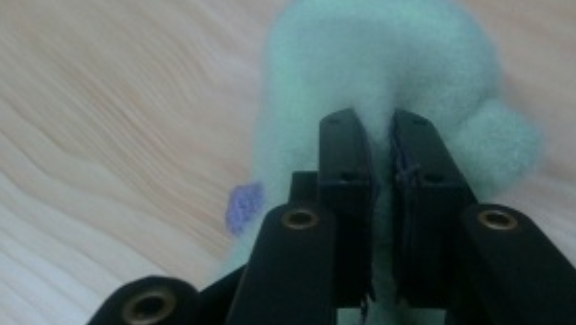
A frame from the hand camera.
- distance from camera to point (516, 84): 0.153 m.
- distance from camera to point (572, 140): 0.143 m.
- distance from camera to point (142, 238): 0.154 m.
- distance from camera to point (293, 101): 0.121 m.
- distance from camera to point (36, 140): 0.174 m.
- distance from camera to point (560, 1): 0.164 m.
